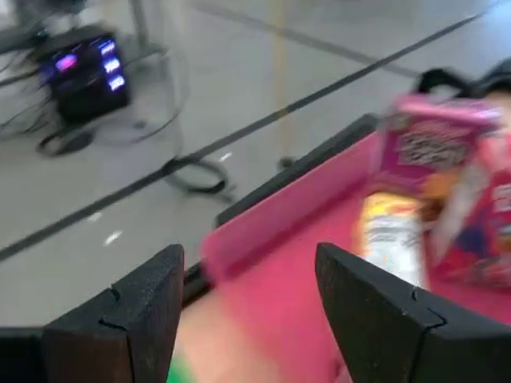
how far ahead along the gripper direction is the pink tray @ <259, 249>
To be level with the pink tray, the gripper must still advance 7.1 inches.

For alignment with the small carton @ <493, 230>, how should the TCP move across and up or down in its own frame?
The sideways and vertical offset from the gripper's axis to the small carton @ <493, 230> is 7.4 inches right and 2.0 inches down.

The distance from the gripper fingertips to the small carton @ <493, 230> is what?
The Euclidean distance from the gripper fingertips to the small carton @ <493, 230> is 9.1 inches.

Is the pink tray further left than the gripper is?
nope

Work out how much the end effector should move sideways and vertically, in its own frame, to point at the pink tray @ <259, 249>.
The in-plane displacement from the gripper axis to the pink tray @ <259, 249> amounts to 1.1 inches right and 3.9 inches down.

